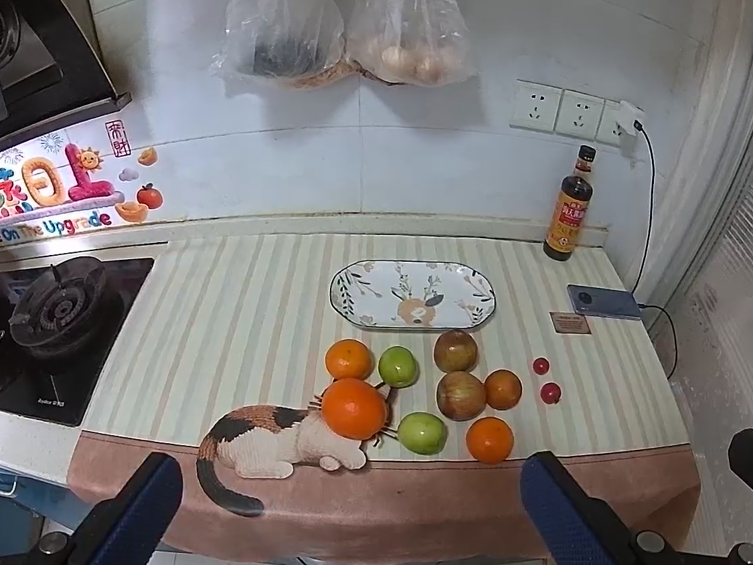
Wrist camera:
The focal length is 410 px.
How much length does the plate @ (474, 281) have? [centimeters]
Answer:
27.7 cm
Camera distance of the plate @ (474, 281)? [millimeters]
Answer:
684 mm
